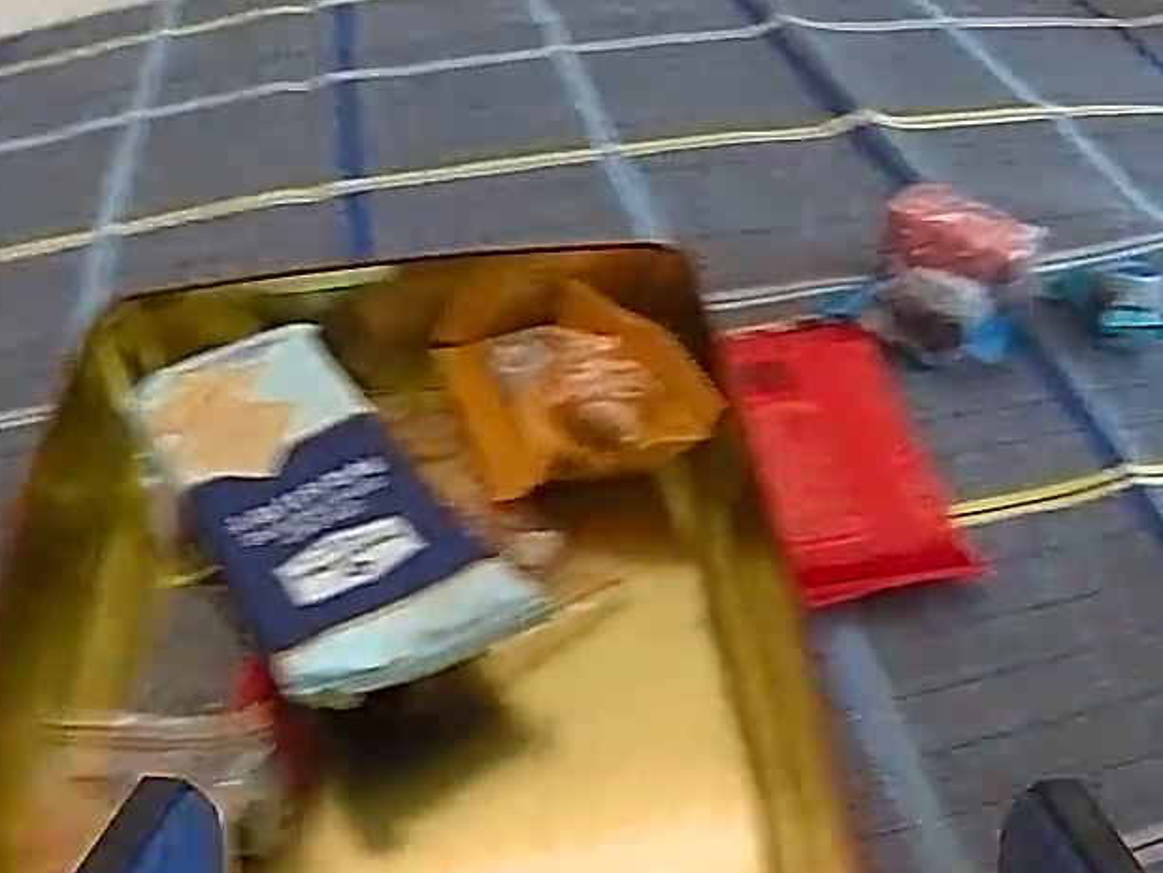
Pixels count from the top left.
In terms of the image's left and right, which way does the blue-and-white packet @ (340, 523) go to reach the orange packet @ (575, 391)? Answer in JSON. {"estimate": "right"}
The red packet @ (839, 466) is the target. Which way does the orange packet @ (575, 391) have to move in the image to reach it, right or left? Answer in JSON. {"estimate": "right"}
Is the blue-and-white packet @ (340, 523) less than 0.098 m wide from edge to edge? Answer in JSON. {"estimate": true}
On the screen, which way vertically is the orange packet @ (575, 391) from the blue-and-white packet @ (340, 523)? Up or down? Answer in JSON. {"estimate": "up"}
